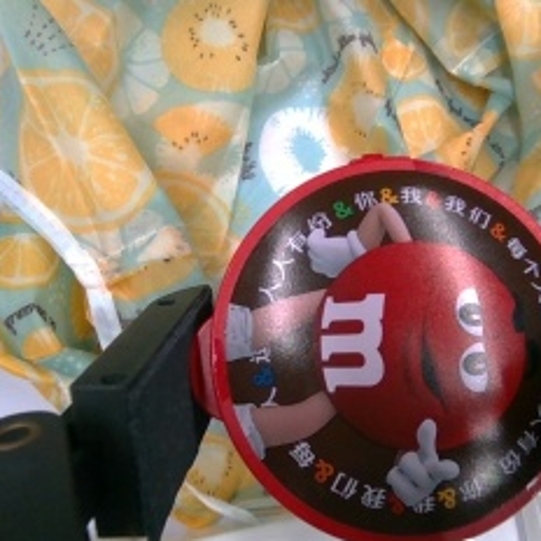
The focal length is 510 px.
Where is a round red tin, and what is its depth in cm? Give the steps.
Pixel: (399, 376)
Edge pixels: (315, 523), (485, 183)
Span in pixels = √((485 − 315)² + (523 − 183)²) = 380 px
True span ≈ 6.0 cm
Distance from the camera = focal length × true span ÷ span in pixels = 510 × 6.0 ÷ 380 = 8.1 cm
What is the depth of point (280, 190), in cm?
22.0
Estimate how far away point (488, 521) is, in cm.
8.1
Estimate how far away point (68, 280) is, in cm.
16.0
